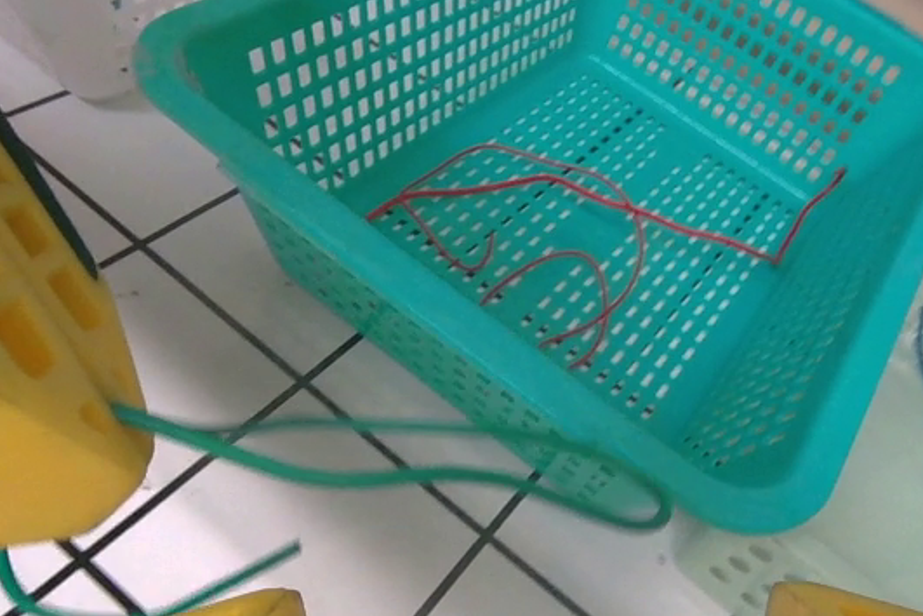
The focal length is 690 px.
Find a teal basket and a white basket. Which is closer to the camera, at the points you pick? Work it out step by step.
Teal basket: at (717, 79), depth ~ 43.5 cm
White basket: at (72, 6), depth ~ 27.1 cm
Comparison: 27.1 < 43.5
Closer: white basket
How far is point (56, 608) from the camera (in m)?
0.220
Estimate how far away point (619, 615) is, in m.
0.268
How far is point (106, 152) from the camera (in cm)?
32.4
